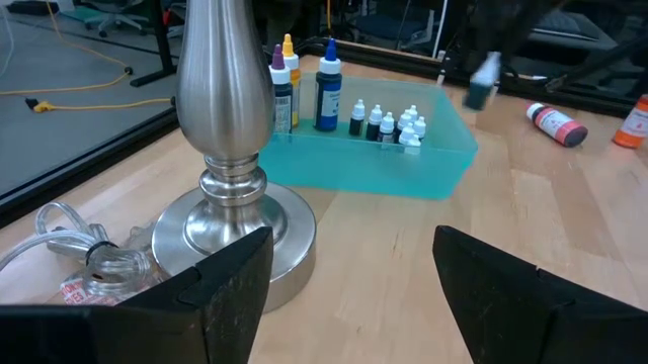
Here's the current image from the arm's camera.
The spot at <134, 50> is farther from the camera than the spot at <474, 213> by 288.0 cm.
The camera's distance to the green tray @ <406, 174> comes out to 33.9 cm.
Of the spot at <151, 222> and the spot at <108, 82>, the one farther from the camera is the spot at <108, 82>.
